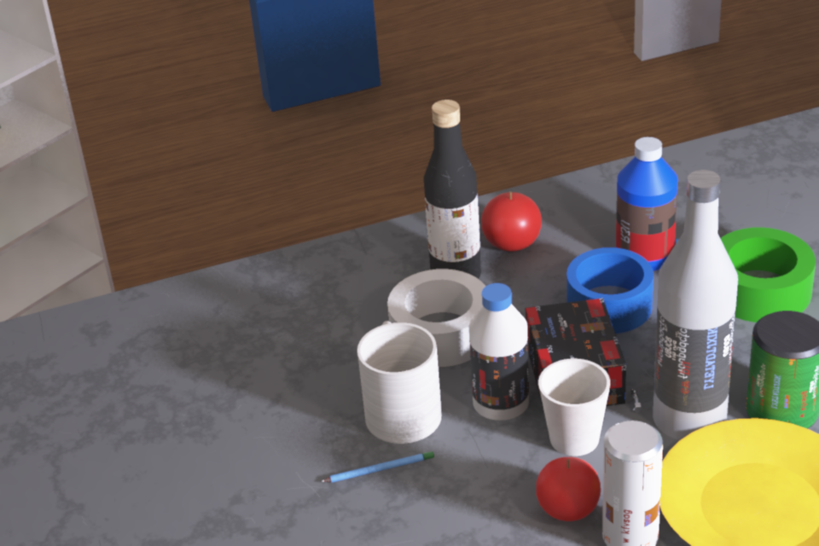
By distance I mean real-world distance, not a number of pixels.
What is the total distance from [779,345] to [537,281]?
36.2 centimetres

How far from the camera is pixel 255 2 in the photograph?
375.2 cm

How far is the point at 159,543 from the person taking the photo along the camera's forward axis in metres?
1.53

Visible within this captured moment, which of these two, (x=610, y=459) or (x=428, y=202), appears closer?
(x=610, y=459)

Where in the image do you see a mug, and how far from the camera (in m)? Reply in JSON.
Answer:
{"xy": [399, 394], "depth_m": 1.575}

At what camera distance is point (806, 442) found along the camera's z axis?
5.095 ft

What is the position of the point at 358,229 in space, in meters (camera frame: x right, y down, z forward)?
(-0.063, -0.053, 1.921)

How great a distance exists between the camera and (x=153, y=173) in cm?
375.5

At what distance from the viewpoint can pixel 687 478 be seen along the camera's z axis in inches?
60.45

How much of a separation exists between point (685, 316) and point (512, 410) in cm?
23.2

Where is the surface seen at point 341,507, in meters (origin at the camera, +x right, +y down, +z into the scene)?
(-0.068, 0.235, 1.551)

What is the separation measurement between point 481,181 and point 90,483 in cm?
213.8

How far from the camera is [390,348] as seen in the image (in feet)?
5.38

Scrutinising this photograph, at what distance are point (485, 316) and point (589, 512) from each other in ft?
0.73

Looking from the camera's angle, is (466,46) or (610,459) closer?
(610,459)

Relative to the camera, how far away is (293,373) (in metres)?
1.72

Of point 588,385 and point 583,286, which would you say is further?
point 583,286

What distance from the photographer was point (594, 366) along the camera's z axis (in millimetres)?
1576
